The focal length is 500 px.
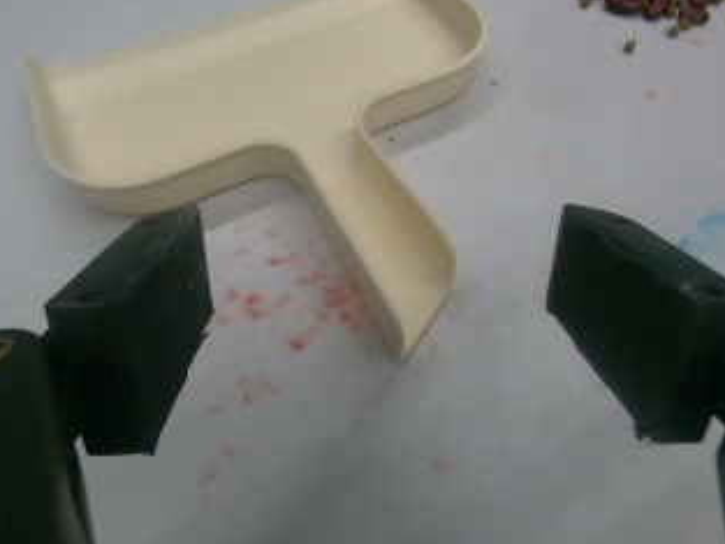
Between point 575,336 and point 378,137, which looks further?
point 378,137

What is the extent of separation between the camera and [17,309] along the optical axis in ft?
0.521

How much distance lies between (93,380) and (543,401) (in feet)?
0.380

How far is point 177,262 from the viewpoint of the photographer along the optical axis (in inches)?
3.67

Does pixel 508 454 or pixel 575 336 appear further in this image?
pixel 508 454

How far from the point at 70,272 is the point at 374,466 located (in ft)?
0.386

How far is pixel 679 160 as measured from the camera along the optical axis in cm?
18.8

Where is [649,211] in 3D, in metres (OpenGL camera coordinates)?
(0.100, 0.021, -0.176)

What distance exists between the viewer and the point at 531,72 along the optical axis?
213mm

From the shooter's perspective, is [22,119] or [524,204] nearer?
[524,204]

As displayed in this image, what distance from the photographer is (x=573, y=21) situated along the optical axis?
231 mm

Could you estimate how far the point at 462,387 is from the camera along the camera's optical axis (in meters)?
0.145

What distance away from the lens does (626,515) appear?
0.128 meters

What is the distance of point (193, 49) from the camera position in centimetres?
22.4

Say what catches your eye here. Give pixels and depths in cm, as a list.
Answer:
- dustpan [269, 98]: 20.7 cm

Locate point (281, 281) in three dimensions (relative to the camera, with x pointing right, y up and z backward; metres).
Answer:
(-0.026, -0.003, -0.163)

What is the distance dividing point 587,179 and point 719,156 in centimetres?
5.3
